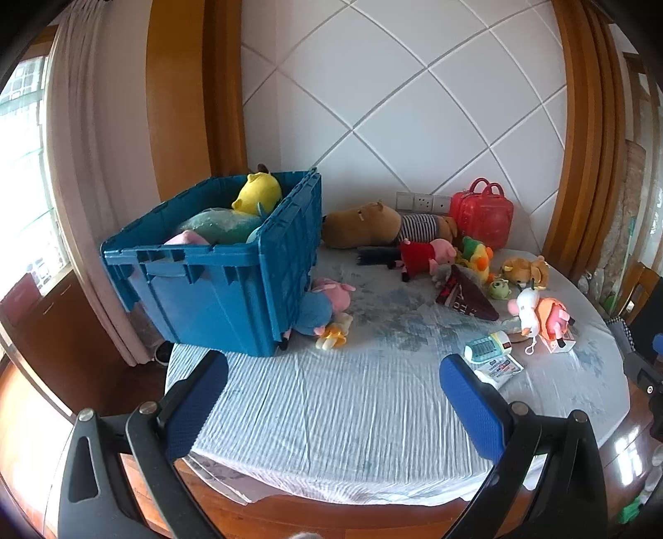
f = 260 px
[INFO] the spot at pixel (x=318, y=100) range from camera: 80 centimeters
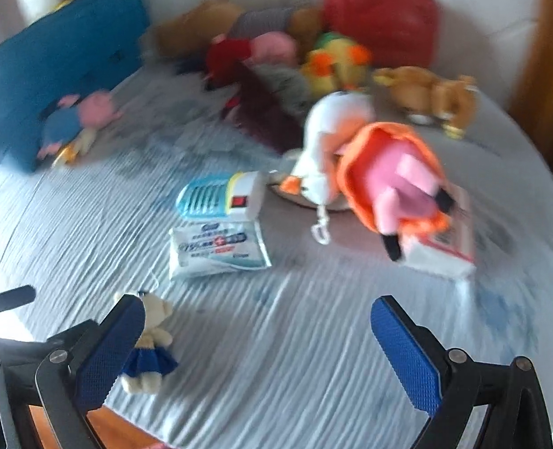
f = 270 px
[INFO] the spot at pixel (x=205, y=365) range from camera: 24 centimeters
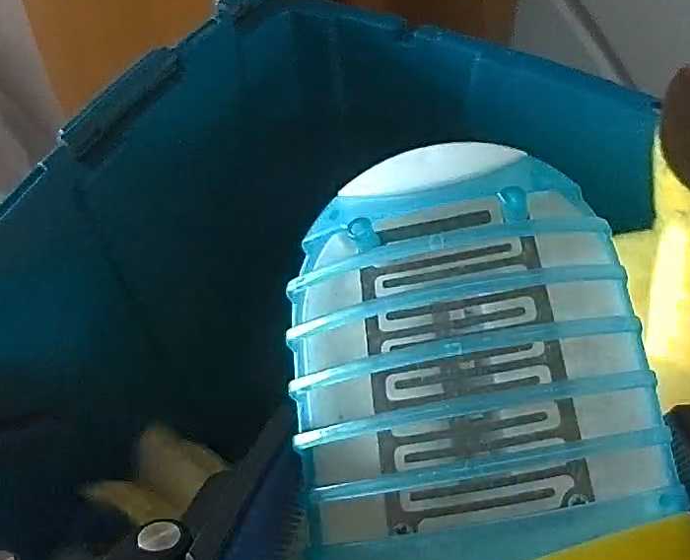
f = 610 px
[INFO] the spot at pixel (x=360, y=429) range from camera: 10 centimeters
